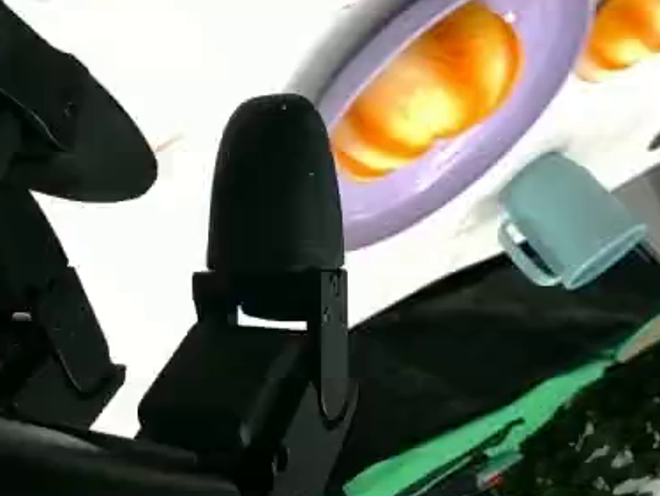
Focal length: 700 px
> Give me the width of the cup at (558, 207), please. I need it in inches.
4.3 in
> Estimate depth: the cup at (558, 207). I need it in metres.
0.554 m
